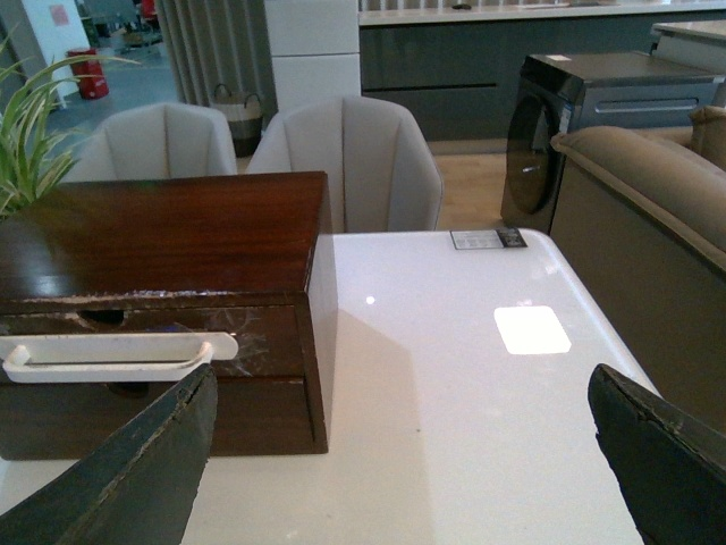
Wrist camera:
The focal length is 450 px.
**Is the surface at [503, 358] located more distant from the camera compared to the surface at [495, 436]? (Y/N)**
Y

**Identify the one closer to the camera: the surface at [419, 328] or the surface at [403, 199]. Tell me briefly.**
Closer: the surface at [419, 328]

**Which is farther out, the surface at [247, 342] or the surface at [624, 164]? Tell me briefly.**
It's the surface at [624, 164].

